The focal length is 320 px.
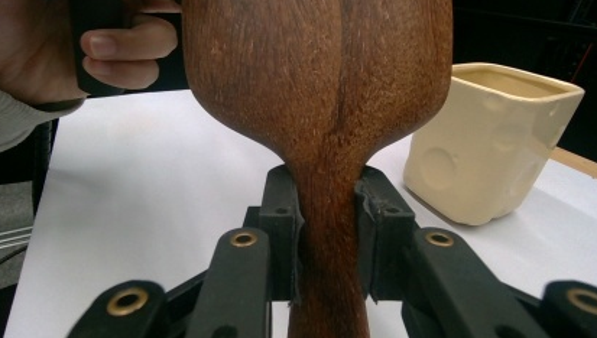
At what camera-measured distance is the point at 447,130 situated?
23.3cm

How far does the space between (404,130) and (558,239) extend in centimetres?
24.9

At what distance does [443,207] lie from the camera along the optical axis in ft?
0.833

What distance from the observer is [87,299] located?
7.07 inches

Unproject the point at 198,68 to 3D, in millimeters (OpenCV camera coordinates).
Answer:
(-27, -28, 86)

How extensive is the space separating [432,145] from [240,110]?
20.2 centimetres

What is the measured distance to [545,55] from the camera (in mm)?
1337

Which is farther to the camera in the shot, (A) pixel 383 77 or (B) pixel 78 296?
(B) pixel 78 296

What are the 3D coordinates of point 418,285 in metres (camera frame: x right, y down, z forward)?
(0.025, 0.024, 0.065)

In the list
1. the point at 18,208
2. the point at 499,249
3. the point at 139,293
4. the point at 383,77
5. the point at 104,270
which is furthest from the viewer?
the point at 18,208

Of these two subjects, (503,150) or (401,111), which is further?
(503,150)

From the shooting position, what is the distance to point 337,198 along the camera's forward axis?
0.085 m

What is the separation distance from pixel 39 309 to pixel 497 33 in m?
1.675

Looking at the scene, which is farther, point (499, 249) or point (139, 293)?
point (499, 249)

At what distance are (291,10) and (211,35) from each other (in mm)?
22

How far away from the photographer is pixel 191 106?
0.421 metres

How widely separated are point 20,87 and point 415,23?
205 millimetres

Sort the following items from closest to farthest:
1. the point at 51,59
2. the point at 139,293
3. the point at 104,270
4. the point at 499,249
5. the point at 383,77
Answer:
the point at 139,293, the point at 383,77, the point at 51,59, the point at 104,270, the point at 499,249

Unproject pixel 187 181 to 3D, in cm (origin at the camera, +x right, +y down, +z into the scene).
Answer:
(-10.0, 1.1, 28.3)

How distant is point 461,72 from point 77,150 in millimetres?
364

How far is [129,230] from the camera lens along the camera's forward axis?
0.227 metres

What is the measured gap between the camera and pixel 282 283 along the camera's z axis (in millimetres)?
71

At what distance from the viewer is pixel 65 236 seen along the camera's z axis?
0.718 ft
